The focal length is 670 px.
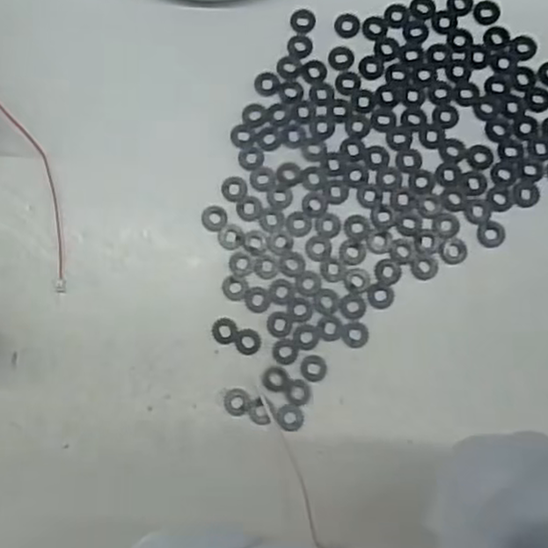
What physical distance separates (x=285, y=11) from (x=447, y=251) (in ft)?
0.400

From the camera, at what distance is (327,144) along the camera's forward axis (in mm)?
285

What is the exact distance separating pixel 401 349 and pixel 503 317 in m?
0.042

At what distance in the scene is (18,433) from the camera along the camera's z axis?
0.261 meters

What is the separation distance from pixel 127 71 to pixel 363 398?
168 millimetres

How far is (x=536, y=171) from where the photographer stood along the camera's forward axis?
0.290 meters

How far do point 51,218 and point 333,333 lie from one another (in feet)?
0.414

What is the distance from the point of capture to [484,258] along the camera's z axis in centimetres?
28.4

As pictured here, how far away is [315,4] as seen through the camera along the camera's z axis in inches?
11.48

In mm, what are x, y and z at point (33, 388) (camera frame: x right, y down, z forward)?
(-99, 47, 264)

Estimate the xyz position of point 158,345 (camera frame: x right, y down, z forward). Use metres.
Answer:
(-0.048, 0.029, 0.270)

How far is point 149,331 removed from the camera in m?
0.271

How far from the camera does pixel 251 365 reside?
10.69 inches

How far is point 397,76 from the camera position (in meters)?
0.291

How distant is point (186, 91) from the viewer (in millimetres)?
283

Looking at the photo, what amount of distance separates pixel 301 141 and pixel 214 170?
0.038 m

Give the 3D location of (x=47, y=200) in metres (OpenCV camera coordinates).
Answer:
(-0.097, -0.031, 0.272)

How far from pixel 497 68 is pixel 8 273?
22.1cm
